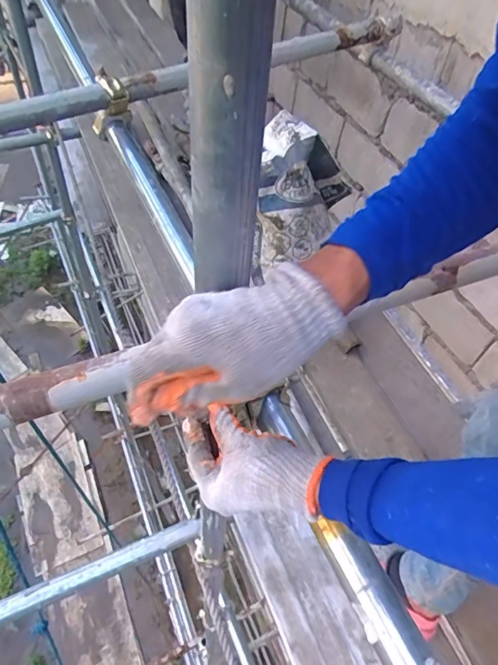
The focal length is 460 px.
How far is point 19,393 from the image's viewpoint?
49.4 cm

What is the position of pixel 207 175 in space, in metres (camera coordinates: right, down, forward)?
(-0.027, -0.101, 0.299)

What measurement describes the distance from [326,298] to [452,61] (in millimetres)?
1284

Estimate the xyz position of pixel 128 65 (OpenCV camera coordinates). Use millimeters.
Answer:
(-528, -1170, 2037)

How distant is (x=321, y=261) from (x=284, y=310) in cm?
5.4

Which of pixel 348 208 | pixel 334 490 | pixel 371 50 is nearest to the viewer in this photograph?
pixel 334 490

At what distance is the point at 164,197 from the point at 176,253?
17.9 centimetres

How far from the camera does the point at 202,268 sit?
1.232ft

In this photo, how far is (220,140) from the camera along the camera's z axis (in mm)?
280

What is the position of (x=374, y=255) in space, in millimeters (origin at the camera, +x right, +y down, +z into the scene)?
(93, -57, 344)

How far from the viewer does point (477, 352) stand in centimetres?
154.9

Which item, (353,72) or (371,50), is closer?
(371,50)

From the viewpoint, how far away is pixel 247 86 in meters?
0.259

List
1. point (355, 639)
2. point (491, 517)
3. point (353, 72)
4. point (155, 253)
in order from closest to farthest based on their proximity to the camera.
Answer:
point (491, 517) < point (355, 639) < point (155, 253) < point (353, 72)

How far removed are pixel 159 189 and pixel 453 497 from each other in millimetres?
722

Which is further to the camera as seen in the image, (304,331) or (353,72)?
(353,72)

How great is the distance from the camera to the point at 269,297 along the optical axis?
0.331 m

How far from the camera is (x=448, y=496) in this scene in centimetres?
32.2

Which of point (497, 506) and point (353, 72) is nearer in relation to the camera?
point (497, 506)

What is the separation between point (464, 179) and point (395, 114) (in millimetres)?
1382

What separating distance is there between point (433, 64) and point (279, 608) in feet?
4.690

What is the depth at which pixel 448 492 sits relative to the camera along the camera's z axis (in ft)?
1.063

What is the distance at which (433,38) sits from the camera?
4.220 ft
